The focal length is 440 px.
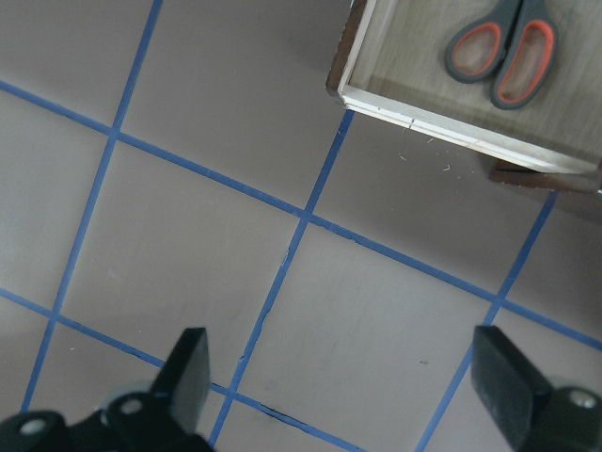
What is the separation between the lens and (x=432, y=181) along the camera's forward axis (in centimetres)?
46.9

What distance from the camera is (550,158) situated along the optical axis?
32.4 cm

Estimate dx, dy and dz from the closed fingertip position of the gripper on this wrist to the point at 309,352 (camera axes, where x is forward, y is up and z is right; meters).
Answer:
(0.361, -0.112, -0.010)

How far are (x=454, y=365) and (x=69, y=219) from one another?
479 millimetres

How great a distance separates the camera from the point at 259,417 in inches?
21.37

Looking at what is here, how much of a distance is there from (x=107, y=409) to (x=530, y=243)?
472 mm

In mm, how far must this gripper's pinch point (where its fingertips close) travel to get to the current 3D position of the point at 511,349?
58

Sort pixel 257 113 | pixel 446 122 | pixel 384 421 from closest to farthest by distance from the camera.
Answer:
pixel 446 122
pixel 257 113
pixel 384 421

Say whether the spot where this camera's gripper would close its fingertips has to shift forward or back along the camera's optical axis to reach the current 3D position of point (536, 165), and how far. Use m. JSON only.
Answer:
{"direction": "forward", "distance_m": 0.179}

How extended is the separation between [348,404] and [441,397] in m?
0.110

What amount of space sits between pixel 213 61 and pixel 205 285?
0.249 metres

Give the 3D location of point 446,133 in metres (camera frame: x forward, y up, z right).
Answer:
(0.338, 0.070, 0.105)

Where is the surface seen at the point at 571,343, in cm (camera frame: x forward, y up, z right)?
(49.1, -13.3, 29.4)

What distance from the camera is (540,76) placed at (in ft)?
1.050

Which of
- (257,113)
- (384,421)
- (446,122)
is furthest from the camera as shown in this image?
(384,421)

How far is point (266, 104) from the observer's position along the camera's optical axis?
18.41 inches

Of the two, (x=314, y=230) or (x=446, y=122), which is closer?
(x=446, y=122)

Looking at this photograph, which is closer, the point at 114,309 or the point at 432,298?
the point at 432,298

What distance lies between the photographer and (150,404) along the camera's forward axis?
9.9 centimetres

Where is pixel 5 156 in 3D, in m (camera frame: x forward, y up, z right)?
(0.504, 0.078, -0.350)

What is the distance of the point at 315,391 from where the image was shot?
529mm

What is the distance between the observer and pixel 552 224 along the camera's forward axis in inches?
18.38

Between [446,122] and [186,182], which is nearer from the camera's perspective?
[446,122]

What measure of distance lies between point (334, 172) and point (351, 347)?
20.5cm

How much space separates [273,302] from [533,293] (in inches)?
11.45

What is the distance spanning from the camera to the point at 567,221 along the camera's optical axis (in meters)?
0.465

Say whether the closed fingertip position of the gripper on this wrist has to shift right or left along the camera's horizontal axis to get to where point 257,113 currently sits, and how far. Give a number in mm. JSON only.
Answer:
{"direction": "left", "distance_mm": 67}
